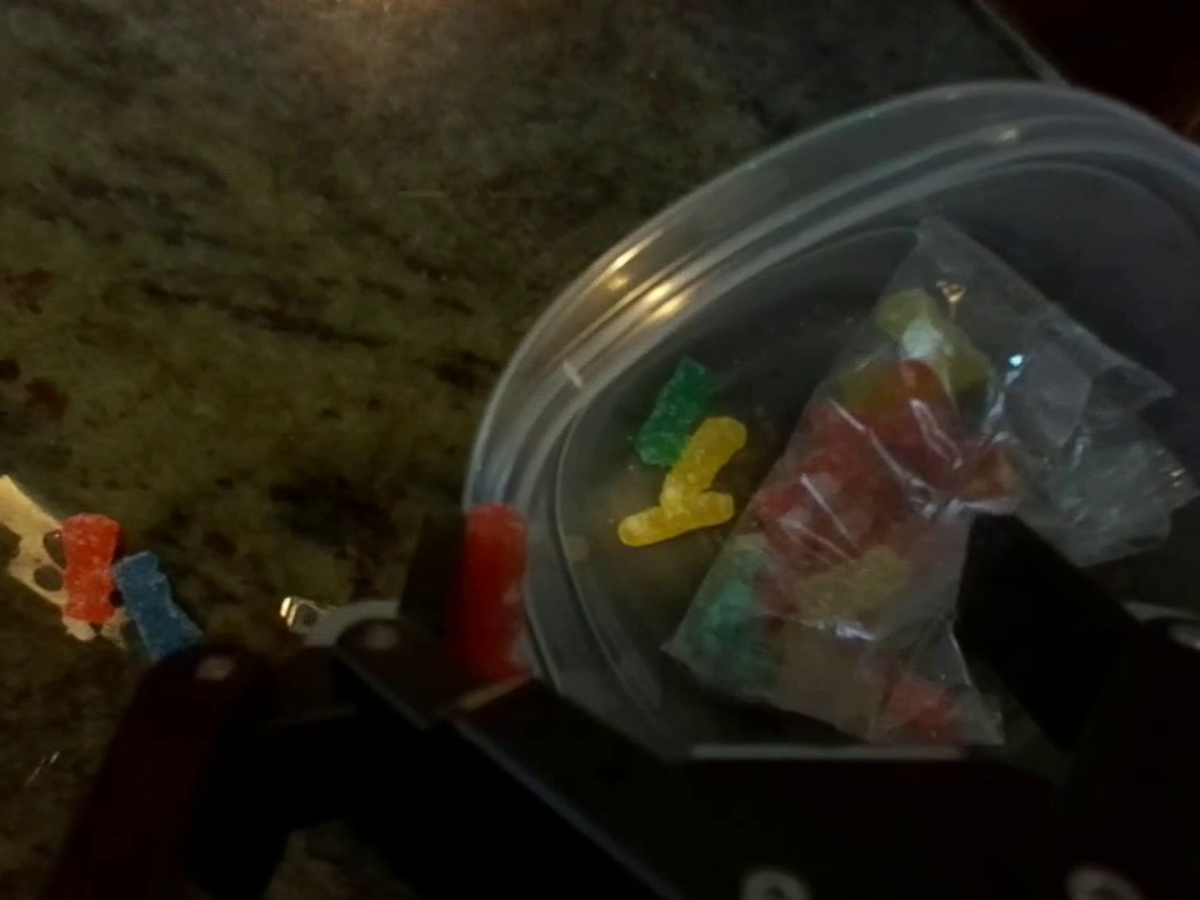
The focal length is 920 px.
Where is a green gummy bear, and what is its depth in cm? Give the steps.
Position in the image: (675, 411)
Edge pixels: (642, 463), (706, 368)
Size in the image = √((706 - 642)² + (463 - 368)²) = 115 px
Actual size ≈ 2.9 cm
Depth = focal length × actual size / size in the image = 920 × 2.9 / 115 = 23.2 cm
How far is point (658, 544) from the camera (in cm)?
24.0
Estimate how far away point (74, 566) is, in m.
0.237
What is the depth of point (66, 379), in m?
0.232
